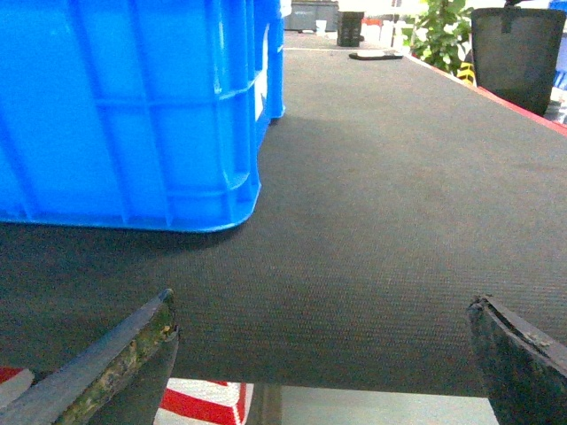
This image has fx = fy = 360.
* **the point at [155, 16] observed depth:** 16.6cm
* **depth at the point at [371, 347]:** 20.0cm
* **nearer the camera, the point at [368, 183] or the point at [415, 147]:** The point at [368, 183]
